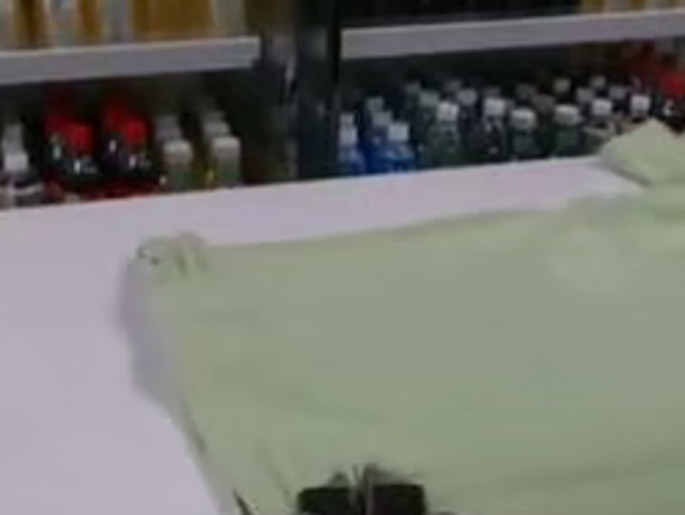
How far into the scene is the spot at pixel 609,334, counting from the camera? Report lengths in cm. Digits only.
=> 42.6
What's the camera depth reading for the spot at pixel 182,243? Report lengths in cm. Digits only.
=> 48.9
What is the depth separation between the spot at pixel 323,276 and the spot at pixel 12,4, the farther of the two? Report lengths in cm. Digits only.
=> 65.8
The spot at pixel 444,227: how much farther than the spot at pixel 268,307? Report lengths in cm. Digits only.
=> 7.7
So how far away from us is the spot at pixel 336,395 in this picture? Report lengths in cm. Digits only.
=> 37.5
How far is the spot at pixel 12,4 from the spot at pixel 336,395? Report lengths in cm. Digits only.
=> 93.1
